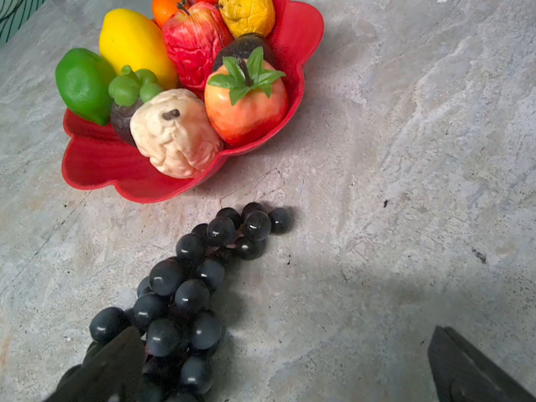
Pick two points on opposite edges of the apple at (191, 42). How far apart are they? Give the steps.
True span ≈ 6.6 cm
Edge pixels: (177, 69), (213, 5)
Span in pixels = sqrt((213 - 177)^2 + (69 - 5)^2) = 73 px
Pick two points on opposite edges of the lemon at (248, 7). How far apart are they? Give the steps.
True span ≈ 5.1 cm
Edge pixels: (219, 8), (274, 7)
Span in pixels = sqrt((274 - 219)^2 + (8 - 7)^2) = 55 px
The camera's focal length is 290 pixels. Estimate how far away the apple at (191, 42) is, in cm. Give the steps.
Depth = focal length * true span / span in pixels = 290 * 6.6 / 73 = 26.2 cm
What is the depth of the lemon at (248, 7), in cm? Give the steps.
Depth = focal length * true span / span in pixels = 290 * 5.1 / 55 = 26.9 cm
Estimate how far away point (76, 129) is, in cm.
27.5
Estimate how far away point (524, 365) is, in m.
0.140
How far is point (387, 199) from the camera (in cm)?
20.1
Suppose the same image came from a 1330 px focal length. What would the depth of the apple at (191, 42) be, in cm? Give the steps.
Depth = focal length * true span / span in pixels = 1330 * 6.6 / 73 = 120.2 cm
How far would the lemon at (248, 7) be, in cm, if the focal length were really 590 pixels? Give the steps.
Depth = focal length * true span / span in pixels = 590 * 5.1 / 55 = 54.7 cm
